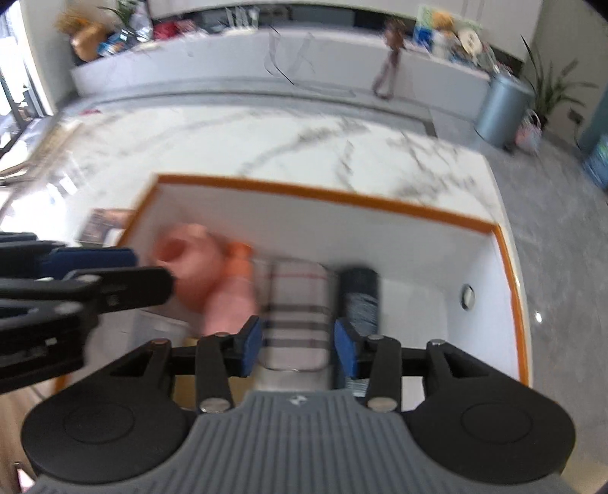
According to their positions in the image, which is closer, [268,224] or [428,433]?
[428,433]

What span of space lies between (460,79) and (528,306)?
1.25 metres

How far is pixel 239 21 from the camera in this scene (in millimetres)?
1319

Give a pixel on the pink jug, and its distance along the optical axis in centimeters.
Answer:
(190, 262), 22.2 centimeters

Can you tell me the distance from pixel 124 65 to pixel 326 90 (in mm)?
1541

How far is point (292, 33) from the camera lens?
1.24 metres

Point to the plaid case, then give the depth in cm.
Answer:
[296, 319], 25.0 cm

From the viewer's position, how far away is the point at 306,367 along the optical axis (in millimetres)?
230

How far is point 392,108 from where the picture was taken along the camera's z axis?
133.0cm

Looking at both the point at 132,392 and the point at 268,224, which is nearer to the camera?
the point at 132,392

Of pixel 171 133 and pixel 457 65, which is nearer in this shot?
pixel 171 133

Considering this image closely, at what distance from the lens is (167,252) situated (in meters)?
0.23

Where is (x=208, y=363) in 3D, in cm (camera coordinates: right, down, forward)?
(-2.7, 3.2, 7.8)

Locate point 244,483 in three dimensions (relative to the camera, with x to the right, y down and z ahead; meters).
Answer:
(-0.009, 0.035, 0.033)

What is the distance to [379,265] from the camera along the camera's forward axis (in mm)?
271

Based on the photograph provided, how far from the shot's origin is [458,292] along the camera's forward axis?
25.2 cm

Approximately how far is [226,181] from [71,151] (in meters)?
0.55

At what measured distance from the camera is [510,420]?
0.135 feet

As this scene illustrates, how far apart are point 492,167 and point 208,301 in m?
1.42
